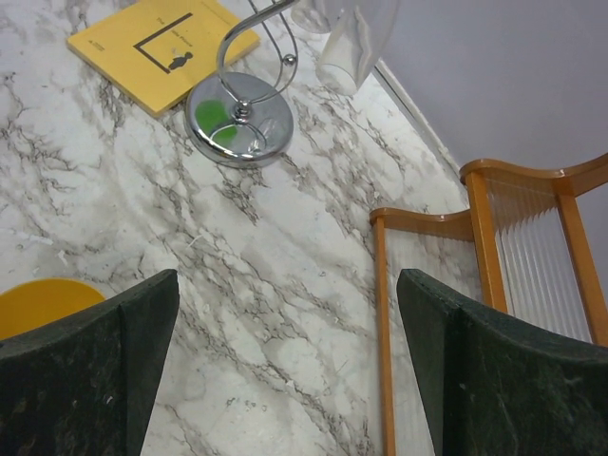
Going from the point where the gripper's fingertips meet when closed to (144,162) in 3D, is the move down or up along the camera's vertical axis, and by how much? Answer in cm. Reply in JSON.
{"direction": "up", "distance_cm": 9.9}

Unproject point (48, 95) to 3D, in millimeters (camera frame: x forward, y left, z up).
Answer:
(446, 310, 162)

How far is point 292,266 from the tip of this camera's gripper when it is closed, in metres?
0.312

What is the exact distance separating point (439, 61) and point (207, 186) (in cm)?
41.0

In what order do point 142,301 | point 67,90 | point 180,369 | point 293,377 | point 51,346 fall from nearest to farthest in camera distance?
1. point 51,346
2. point 142,301
3. point 180,369
4. point 293,377
5. point 67,90

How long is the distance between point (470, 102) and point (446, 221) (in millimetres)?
208

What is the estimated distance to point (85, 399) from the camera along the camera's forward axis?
3.30 inches

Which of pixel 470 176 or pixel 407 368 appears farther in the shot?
pixel 407 368

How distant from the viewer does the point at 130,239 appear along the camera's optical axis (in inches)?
16.24

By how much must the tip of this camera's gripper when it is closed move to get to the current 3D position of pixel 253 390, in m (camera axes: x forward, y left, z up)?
(0.244, 0.049, -0.152)

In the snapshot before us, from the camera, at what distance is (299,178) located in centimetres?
51.1

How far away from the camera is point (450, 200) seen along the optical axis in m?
0.583

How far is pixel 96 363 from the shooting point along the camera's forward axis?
8.8 cm

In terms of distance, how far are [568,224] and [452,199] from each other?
192 mm

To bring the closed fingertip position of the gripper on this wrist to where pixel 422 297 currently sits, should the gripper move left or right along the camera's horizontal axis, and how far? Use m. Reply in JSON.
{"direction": "right", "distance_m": 0.044}

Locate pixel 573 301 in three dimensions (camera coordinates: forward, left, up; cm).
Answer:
(38.7, -28.0, -7.5)

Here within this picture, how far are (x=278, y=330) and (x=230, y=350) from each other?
0.058 metres

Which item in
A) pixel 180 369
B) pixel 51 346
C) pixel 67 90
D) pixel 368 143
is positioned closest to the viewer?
pixel 51 346

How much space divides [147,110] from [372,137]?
32.4 cm

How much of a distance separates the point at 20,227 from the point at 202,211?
0.186 m

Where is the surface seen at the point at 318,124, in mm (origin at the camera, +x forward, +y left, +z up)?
(557, -19, 156)

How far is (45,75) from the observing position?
1.489ft

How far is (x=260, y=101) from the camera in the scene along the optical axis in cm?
48.0

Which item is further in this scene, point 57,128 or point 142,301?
point 57,128

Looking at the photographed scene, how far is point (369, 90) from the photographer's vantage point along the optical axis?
2.033 feet

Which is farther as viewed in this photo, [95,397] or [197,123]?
[197,123]

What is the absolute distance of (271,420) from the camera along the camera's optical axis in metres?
0.388
